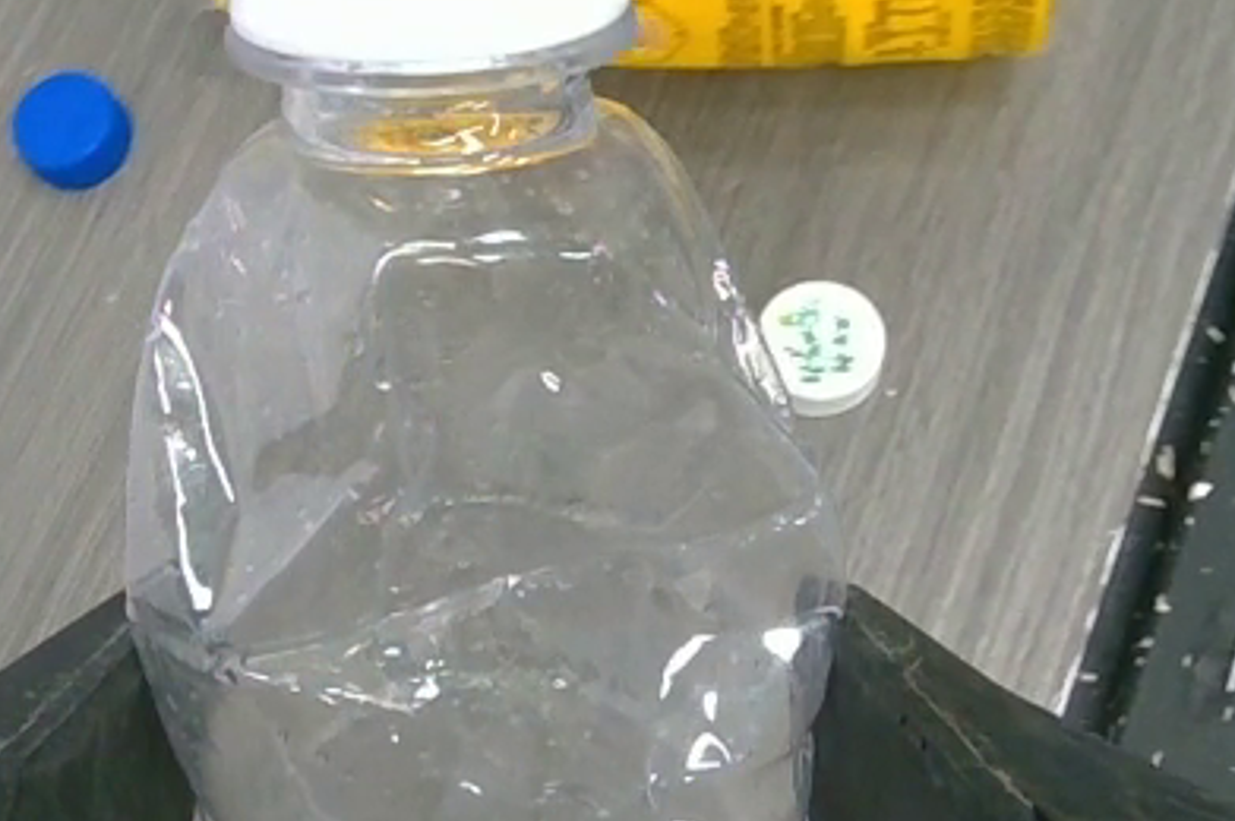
If the image is rotated 180 degrees, which side of the blue cap seen at (77, 131) does the squarish bottle seen at (484, 588) end up on: left or right? Left
If a person described the squarish bottle seen at (484, 588) as being to the left of the blue cap seen at (77, 131) here, did they get it right? No
